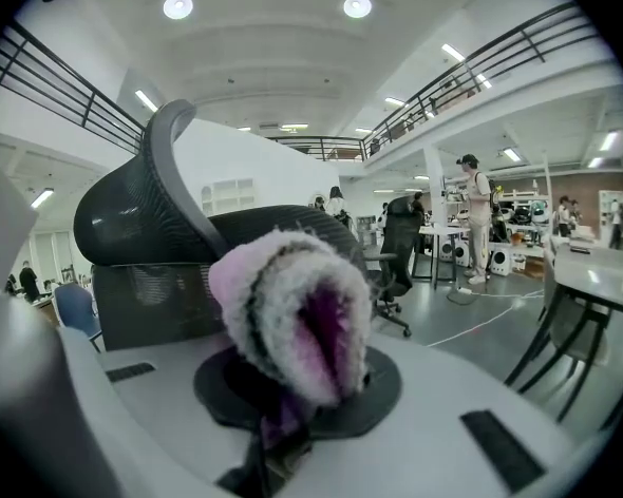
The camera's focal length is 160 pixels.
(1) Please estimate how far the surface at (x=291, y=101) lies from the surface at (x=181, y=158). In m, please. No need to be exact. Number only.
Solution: 4.9
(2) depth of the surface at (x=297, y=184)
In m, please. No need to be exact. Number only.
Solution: 2.9
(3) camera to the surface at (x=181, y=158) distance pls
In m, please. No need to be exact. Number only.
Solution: 2.2
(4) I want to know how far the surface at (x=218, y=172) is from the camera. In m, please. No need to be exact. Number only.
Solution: 2.4
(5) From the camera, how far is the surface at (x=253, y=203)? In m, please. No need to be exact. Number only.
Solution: 2.6
